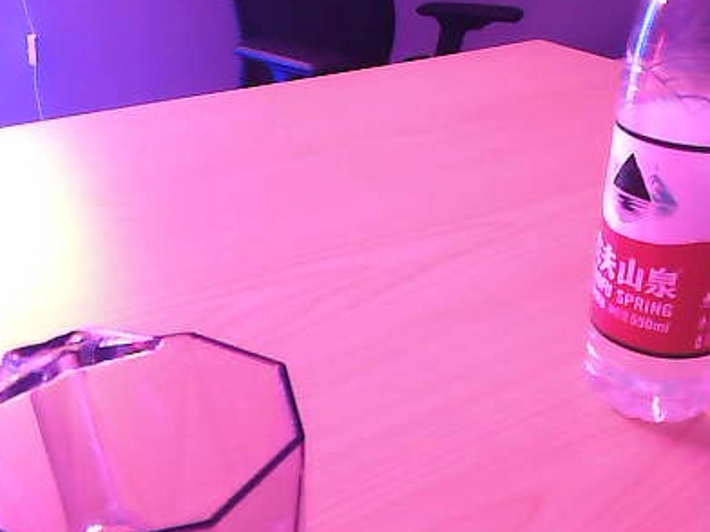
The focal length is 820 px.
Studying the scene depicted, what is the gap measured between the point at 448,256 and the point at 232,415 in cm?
28.8

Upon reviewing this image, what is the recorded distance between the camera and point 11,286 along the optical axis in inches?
18.91

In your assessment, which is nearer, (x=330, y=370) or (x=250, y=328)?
(x=330, y=370)

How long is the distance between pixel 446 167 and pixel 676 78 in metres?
0.359

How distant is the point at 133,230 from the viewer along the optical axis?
21.43 inches

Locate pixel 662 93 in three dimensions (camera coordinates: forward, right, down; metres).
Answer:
(0.288, 0.109, -0.062)

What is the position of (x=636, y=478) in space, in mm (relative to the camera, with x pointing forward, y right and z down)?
(323, 115, 87)

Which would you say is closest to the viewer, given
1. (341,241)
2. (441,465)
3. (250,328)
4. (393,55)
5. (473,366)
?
(441,465)

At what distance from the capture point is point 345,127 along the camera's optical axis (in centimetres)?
72.6

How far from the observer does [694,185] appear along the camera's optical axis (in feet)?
0.972

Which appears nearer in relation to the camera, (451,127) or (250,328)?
(250,328)

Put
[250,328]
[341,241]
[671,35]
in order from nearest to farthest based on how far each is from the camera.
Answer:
[671,35]
[250,328]
[341,241]

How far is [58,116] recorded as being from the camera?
6.248ft

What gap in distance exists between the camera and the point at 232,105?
783 millimetres

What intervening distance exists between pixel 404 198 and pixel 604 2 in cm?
253.7

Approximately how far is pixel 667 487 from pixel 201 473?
0.185 m

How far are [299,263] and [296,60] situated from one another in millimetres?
1009

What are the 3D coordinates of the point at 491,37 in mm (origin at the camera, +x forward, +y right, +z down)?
(2601, 431, -721)

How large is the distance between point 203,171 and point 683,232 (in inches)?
16.14

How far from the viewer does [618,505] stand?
0.310 meters

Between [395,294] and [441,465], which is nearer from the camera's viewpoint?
[441,465]

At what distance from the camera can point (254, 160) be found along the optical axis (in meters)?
0.654

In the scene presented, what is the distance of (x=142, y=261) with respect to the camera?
0.505 m
